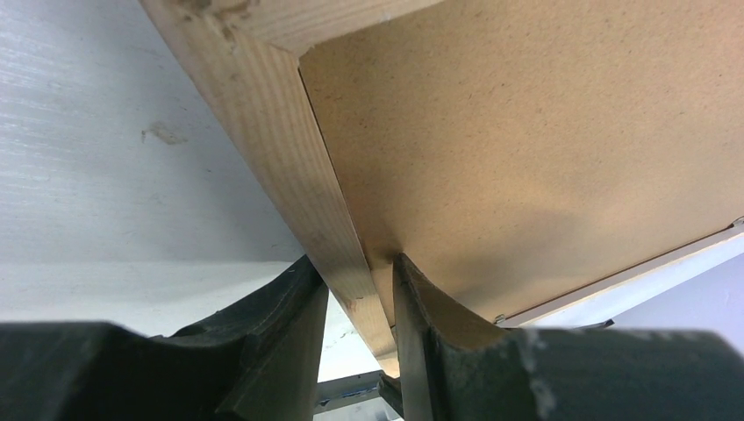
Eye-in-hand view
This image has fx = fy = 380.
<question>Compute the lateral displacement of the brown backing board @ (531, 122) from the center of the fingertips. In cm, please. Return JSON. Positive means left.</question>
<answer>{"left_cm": -5.6}</answer>
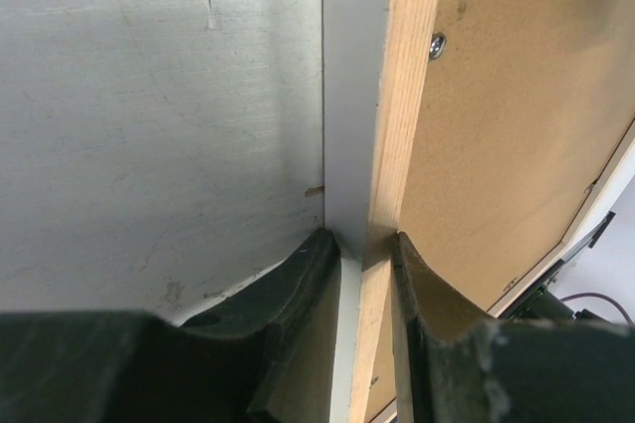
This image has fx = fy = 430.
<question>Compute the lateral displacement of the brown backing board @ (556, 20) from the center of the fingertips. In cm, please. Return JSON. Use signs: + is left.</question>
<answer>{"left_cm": -7.4}</answer>
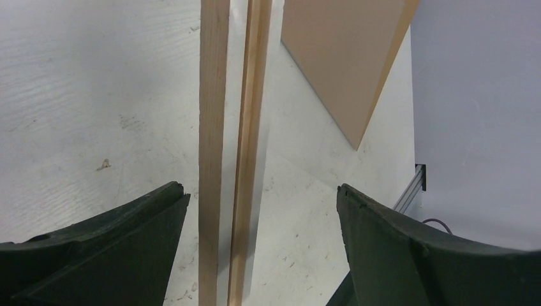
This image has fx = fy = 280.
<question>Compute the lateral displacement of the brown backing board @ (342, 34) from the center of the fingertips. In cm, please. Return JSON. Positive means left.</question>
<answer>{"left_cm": -11.2}</answer>
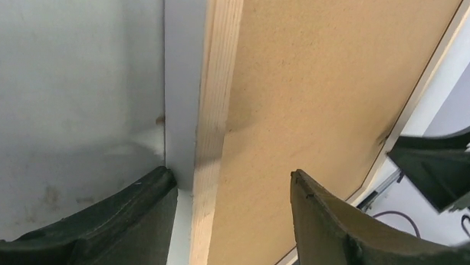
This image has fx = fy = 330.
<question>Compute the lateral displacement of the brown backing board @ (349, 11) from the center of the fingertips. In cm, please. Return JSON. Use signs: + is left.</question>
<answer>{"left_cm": -6.3}</answer>
